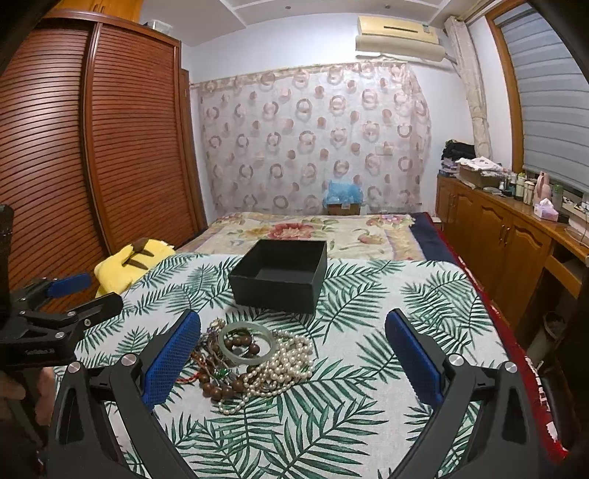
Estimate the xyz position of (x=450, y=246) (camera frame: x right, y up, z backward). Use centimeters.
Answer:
(82.8, 1.0, -99.5)

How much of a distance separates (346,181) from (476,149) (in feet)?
4.476

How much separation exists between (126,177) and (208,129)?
152.7 cm

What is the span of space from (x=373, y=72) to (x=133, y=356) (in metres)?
2.403

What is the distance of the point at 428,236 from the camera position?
3.643ft

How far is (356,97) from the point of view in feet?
5.621

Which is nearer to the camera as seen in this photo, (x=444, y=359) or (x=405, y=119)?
(x=444, y=359)

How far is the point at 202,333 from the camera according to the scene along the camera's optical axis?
0.955 ft

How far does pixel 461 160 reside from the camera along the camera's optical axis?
53.26 inches

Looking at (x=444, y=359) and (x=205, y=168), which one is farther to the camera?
(x=205, y=168)

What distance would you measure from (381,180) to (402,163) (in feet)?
0.903

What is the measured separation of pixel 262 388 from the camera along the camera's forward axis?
0.675 feet

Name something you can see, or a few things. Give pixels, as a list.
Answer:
- bangle (247, 342)
- slatted wardrobe (74, 147)
- pearl necklace (283, 364)

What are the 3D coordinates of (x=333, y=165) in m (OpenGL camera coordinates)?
(0.386, 0.800, -2.058)

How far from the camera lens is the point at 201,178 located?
2.232 metres

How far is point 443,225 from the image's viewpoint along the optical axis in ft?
5.999

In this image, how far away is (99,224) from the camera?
0.707 metres

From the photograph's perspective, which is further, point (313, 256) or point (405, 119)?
point (405, 119)
